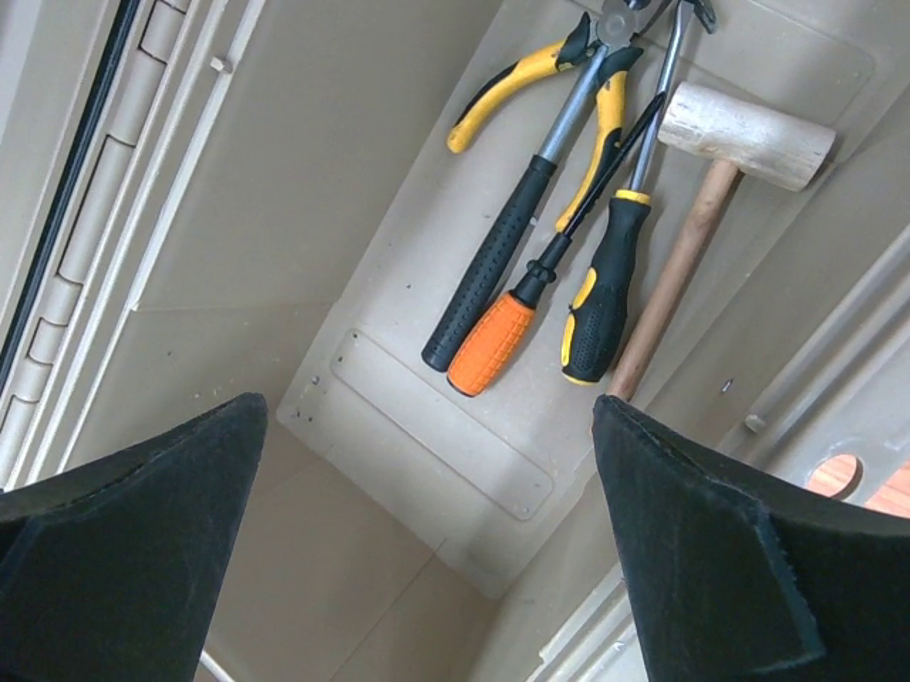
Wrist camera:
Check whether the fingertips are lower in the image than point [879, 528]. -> nope
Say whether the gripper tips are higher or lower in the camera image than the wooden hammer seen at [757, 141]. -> lower
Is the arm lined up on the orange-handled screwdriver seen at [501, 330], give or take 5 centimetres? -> nope
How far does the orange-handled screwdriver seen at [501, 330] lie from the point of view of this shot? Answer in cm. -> ~30.5 centimetres
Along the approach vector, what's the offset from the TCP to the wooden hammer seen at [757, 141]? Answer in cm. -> ~14.9 centimetres
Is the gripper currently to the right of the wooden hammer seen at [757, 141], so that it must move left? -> nope
